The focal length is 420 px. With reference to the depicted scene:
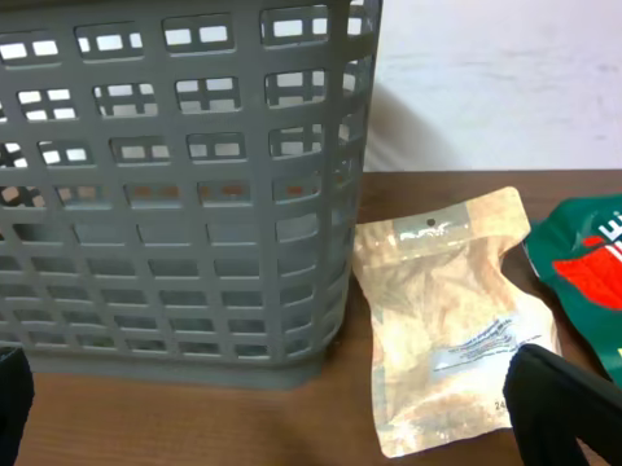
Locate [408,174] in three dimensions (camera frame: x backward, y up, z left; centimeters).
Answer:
(-60.7, 8.3, -13.7)

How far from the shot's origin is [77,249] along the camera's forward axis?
21.4 centimetres

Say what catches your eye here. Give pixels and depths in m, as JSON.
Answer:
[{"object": "beige pouch", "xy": [455, 322], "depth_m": 0.304}]

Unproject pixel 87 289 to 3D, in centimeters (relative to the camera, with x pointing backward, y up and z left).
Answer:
(-23.2, -3.3, 12.9)

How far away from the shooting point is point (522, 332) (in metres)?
0.264

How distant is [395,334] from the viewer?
1.030ft

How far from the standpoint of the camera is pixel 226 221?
199 millimetres

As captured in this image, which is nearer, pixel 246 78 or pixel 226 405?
pixel 246 78

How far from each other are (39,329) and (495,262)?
12.57 inches

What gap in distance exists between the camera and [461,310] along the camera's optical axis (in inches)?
11.98

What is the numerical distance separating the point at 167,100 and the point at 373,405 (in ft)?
0.727

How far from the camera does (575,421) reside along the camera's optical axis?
0.078m

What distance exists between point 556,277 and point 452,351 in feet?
0.417

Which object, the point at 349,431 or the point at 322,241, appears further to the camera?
the point at 349,431

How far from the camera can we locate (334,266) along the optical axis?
0.785 ft

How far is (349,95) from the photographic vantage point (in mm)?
174

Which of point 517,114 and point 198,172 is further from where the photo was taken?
point 517,114

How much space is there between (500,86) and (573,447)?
54.6 centimetres
